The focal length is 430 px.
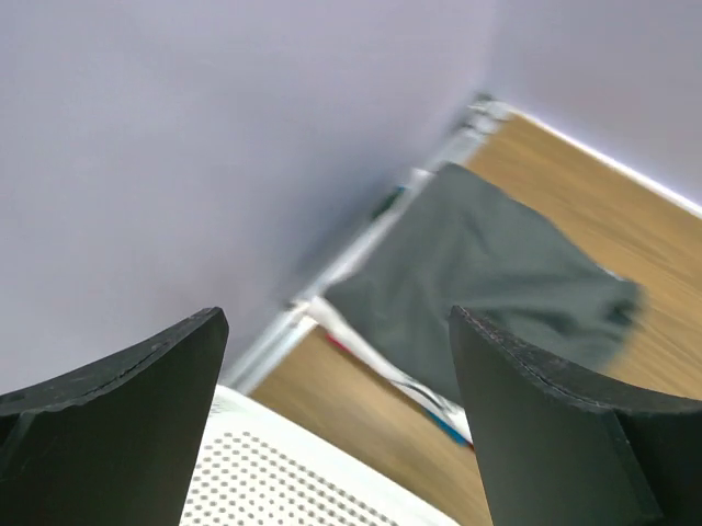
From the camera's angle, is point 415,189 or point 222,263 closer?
point 222,263

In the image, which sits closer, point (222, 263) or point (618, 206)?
point (222, 263)

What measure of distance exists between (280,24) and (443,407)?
32.0 cm

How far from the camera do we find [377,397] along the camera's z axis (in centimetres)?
46.5

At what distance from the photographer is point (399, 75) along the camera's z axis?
16.28 inches

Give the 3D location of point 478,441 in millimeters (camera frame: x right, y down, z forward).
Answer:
(35, 48, 120)

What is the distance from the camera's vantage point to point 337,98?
0.36m

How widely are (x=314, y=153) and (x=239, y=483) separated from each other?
310 millimetres

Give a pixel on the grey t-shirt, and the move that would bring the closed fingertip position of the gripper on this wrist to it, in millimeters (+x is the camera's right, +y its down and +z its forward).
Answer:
(494, 274), offset (130, -12, 232)

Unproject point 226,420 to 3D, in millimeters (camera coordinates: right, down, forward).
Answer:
(-121, 143, 405)

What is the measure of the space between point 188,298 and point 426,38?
1.081 feet

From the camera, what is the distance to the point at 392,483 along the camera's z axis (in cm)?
36.2

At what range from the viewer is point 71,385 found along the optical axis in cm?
8.2

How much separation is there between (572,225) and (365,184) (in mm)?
256

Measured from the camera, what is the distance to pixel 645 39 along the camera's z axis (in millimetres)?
420

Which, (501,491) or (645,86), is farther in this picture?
(645,86)

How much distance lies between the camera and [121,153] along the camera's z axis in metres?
0.24

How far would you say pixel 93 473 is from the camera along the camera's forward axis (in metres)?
0.07
